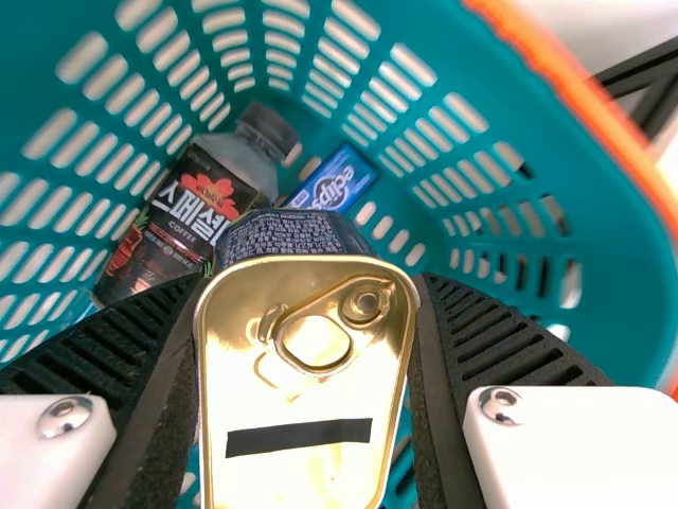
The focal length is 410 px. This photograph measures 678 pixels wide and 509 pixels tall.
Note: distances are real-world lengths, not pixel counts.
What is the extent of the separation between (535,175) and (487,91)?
1.93 inches

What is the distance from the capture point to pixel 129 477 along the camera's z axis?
63 millimetres

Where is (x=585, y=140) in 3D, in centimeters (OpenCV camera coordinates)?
(9.3, -4.0, 15.4)

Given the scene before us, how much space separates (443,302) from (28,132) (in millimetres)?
163

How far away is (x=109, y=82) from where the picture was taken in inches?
6.88

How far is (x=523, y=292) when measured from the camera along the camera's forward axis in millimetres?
226

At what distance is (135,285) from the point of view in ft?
0.798

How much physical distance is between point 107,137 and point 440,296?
0.573ft

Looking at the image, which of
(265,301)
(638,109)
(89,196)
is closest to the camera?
(265,301)

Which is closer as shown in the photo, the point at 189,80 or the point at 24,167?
the point at 24,167

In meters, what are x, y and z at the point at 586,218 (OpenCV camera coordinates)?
(0.112, -0.013, 0.185)

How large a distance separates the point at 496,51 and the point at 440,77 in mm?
35

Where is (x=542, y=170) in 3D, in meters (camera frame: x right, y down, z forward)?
(0.092, -0.035, 0.186)

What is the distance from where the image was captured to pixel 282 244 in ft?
0.352

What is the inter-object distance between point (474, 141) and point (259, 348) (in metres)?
0.155

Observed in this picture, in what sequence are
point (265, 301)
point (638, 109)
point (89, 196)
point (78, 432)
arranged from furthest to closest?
point (638, 109) → point (89, 196) → point (265, 301) → point (78, 432)

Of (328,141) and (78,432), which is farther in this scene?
(328,141)

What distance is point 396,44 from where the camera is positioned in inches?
7.08

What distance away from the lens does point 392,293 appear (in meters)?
0.109

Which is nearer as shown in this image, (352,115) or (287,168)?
(352,115)

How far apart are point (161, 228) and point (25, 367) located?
17.2 centimetres

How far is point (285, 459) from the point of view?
0.374 feet

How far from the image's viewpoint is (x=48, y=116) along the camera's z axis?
0.159 meters
